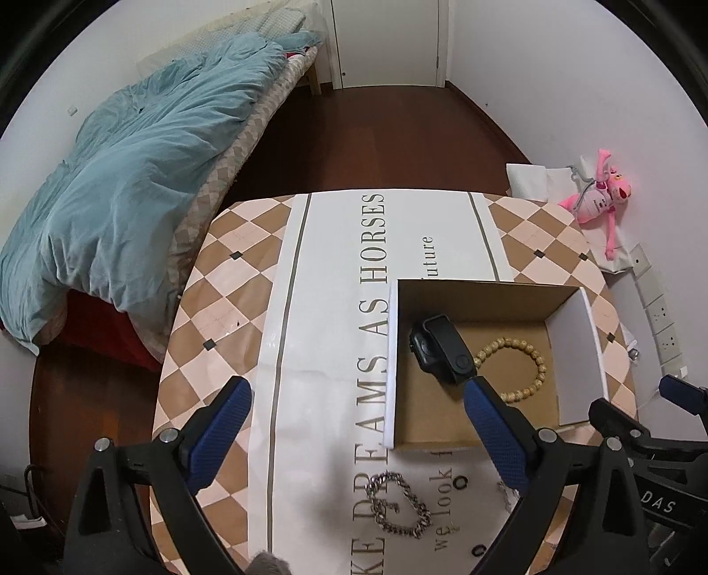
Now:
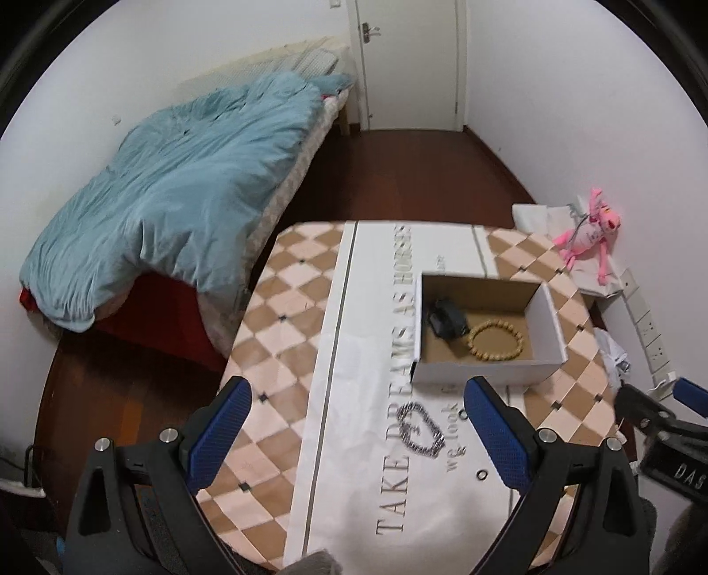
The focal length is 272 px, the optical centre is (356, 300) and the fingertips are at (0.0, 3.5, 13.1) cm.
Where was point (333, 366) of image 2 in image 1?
[276, 417]
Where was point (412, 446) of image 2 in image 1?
[388, 526]
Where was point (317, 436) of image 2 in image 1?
[265, 512]
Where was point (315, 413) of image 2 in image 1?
[258, 484]
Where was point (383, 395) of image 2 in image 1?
[346, 460]
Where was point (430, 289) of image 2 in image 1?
[413, 300]
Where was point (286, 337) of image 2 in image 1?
[214, 372]
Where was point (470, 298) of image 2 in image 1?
[473, 308]
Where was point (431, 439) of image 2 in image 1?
[414, 517]
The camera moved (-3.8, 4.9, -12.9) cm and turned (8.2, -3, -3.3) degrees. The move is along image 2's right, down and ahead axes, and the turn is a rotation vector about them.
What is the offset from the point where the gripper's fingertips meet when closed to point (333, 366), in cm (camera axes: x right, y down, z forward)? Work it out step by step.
Match in image 1: (276, 417)
Lens distortion: too large to triangulate
Depth: about 33.4 cm
Right of the camera = (x - centre x) * depth / focal length = (333 - 356) * 33.4 / 272 = -2.8 cm
Down from the camera = (y - centre y) * depth / focal length = (366 - 300) * 33.4 / 272 = 8.1 cm
From the fingertips = (right, down, depth) - fingertips = (-2.8, 8.1, 33.4) - (0.0, 3.5, 13.1) = (-2.8, 4.6, 20.3) cm
Is that point where the fingertips would close? no
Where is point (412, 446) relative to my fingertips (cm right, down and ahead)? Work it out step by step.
Match in image 1: (388, 526)
Lens distortion: too large to triangulate
Depth: about 26.5 cm
Right of the camera: about 6.2 cm
Down from the camera: about 16.0 cm
From the fingertips = (right, down, depth) - fingertips = (6.2, 16.0, 26.5) - (0.0, 3.5, 13.1) = (6.2, 12.5, 13.4) cm
Is that point where the fingertips would close? no
